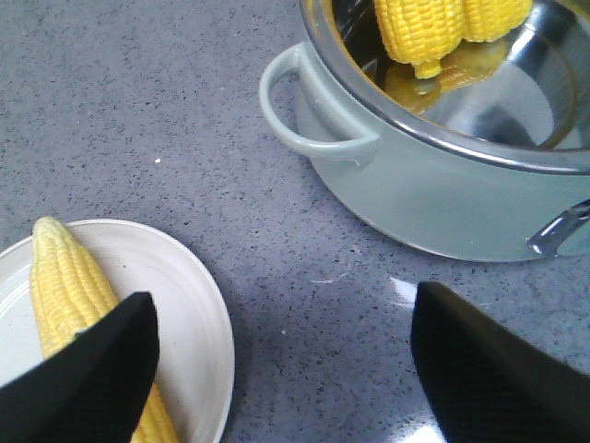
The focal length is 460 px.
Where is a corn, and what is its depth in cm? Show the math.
Location: (420, 31)
Endpoints: (382, 39), (461, 39)
Size in the image = 461 − 382 = 79 px
Actual size ≈ 4.8 cm
Distance from the camera = focal length × actual size ÷ size in the image = 460 × 4.8 ÷ 79 = 27.9 cm
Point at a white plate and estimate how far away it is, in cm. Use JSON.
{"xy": [140, 258], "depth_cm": 32.2}
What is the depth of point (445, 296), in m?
0.107
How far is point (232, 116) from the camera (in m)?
0.383
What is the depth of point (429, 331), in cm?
10.8
